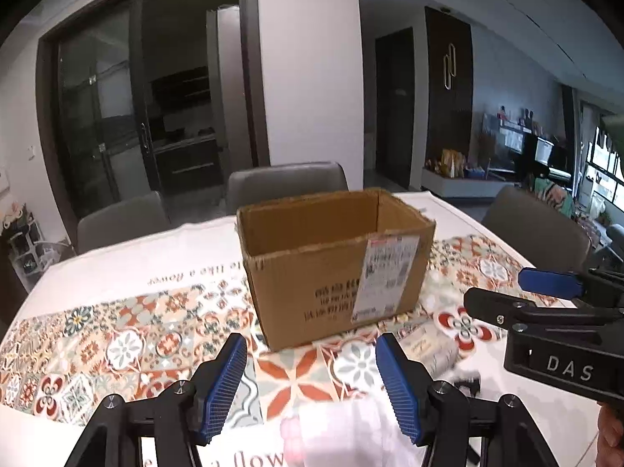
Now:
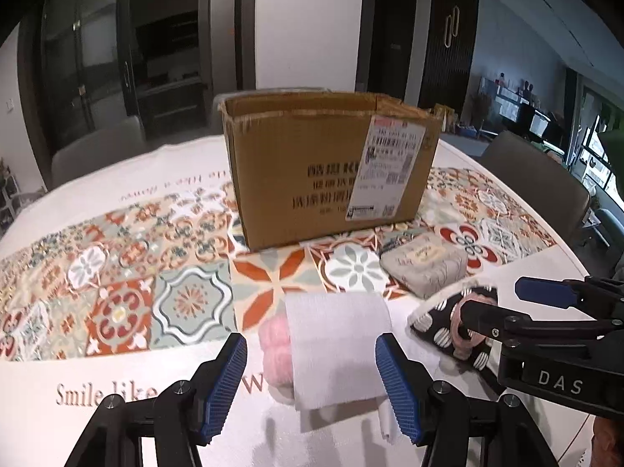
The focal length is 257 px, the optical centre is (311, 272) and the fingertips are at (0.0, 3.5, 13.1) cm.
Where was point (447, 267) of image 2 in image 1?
[436, 362]
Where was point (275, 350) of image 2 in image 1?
[292, 441]
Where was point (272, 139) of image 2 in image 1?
[283, 275]
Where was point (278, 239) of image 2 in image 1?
[294, 342]
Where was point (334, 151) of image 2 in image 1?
[337, 274]
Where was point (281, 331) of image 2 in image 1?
[297, 429]
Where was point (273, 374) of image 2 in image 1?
[291, 458]
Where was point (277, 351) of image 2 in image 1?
[294, 442]
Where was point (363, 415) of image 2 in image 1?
out of view
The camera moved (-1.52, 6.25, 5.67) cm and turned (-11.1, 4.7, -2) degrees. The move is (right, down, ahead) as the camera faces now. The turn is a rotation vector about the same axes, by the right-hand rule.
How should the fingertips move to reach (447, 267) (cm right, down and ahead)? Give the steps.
In image 1: (436, 362)
Lens distortion: too large to triangulate
Depth by eye ~ 23.8 cm
Right of the camera ~ 14.0 cm
Down from the camera ~ -0.6 cm
Offset = (right, down, depth) - fingertips = (14.0, -0.6, 23.8) - (0.0, 3.5, 13.1) = (14.0, -4.1, 10.7) cm
Is that point where the fingertips would close? no
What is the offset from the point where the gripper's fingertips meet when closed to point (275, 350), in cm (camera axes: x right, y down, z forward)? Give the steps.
In image 1: (292, 441)
Lens distortion: too large to triangulate
Depth by eye ~ 16.8 cm
Right of the camera ~ -2.4 cm
Down from the camera ~ 5.3 cm
Offset = (right, down, depth) - fingertips = (-2.4, 5.3, 16.8) - (0.0, 3.5, 13.1) = (-2.4, 1.8, 3.7) cm
Is that point where the fingertips would close? no
